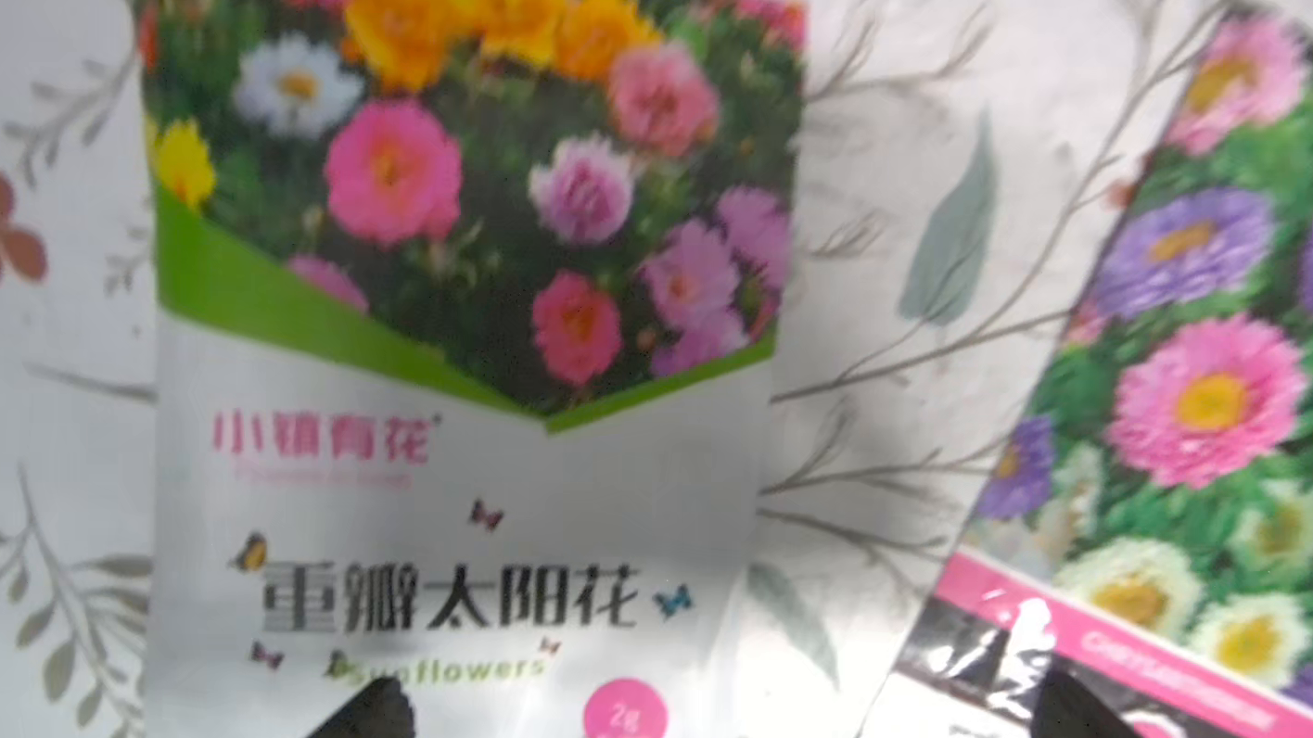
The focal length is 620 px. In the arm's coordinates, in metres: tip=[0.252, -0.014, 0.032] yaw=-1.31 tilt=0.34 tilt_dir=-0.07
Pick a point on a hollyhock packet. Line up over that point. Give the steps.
Hollyhock packet: at (473, 133)
Where the gripper would land: (697, 627)
Error right in the image ≈ -0.036 m
Error up in the image ≈ 0.082 m
Image right, in the arm's axes = (cos(yaw), sin(yaw)) = (cos(-1.31), sin(-1.31)) = (0.258, -0.966)
Image up, in the arm's axes = (-sin(yaw), cos(yaw)) = (0.966, 0.258)
Move = error right × image right + error up × image up = -0.036 × (0.258, -0.966) + 0.082 × (0.966, 0.258) = (0.070, 0.056) m
New position = tip + move = (0.252, -0.014) + (0.070, 0.056) = (0.322, 0.042) m
Length of the move = √(0.070² + 0.056²) = 0.090 m
Lined up already (within 0.02 m)? 0.090 ≥ 0.02, so no
